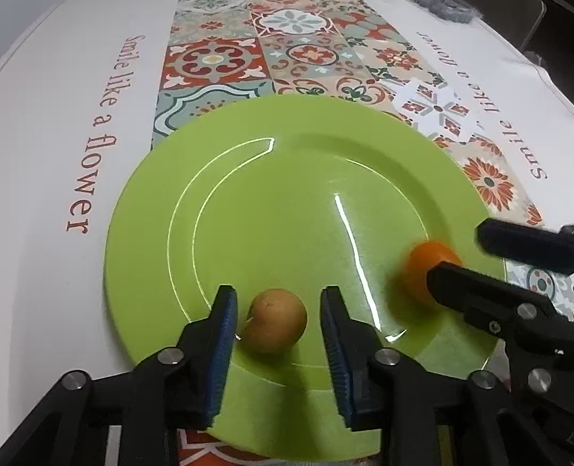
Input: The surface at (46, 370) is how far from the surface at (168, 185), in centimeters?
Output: 12.9 centimeters.
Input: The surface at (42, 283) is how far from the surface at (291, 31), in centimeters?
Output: 35.3 centimeters.
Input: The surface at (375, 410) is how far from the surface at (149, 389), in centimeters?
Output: 5.3 centimeters.
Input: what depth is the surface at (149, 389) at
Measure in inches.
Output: 2.6 inches.
